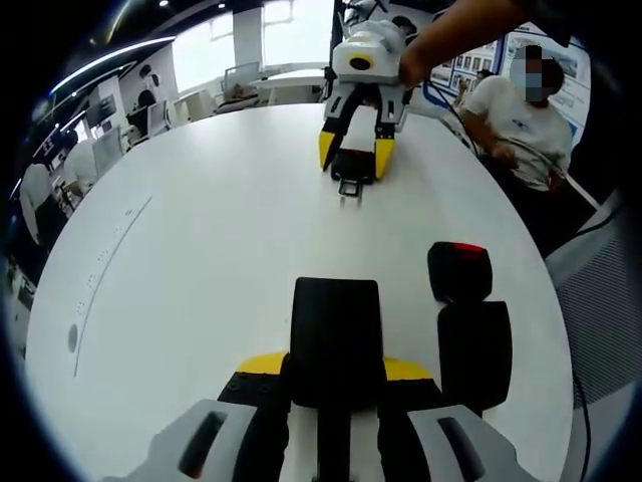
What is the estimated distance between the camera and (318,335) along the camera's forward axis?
103 millimetres

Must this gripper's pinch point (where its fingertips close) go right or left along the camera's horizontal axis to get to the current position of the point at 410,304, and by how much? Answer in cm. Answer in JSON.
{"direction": "right", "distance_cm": 5.7}

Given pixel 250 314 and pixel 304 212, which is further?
pixel 304 212

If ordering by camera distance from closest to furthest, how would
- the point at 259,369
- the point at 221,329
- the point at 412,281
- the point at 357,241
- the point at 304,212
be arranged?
the point at 259,369 < the point at 221,329 < the point at 412,281 < the point at 357,241 < the point at 304,212

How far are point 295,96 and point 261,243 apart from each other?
2.333 meters

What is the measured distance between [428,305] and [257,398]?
0.437 feet

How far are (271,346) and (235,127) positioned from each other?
49.0cm

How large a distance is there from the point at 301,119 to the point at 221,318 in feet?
1.410

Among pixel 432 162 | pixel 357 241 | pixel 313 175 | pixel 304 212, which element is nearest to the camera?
pixel 357 241

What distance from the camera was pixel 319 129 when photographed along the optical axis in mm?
350

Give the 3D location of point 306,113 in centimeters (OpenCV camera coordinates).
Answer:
(-5.7, -34.8, 42.3)

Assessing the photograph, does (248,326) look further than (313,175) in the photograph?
No

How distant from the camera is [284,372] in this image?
0.283ft

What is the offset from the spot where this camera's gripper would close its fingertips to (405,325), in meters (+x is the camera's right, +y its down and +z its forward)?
(0.050, -0.011, 0.023)

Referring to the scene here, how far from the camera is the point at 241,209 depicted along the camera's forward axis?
0.210 metres

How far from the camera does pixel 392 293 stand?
15.4 cm

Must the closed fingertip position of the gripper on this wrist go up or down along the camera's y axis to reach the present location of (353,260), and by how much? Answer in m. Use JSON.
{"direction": "up", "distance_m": 0.057}

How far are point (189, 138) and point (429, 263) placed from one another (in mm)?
594

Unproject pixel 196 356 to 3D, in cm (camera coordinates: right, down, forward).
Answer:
(-9.8, 7.1, 12.0)

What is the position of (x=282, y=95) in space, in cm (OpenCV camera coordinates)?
(-50.6, -172.3, 171.8)

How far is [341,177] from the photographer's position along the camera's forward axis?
0.225 meters

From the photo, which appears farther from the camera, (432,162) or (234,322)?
(432,162)

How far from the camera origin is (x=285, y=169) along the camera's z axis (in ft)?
0.841

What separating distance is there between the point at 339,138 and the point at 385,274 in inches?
7.11

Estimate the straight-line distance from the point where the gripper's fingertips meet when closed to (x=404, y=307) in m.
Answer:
0.065

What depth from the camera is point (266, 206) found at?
0.212 metres

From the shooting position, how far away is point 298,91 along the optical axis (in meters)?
1.701
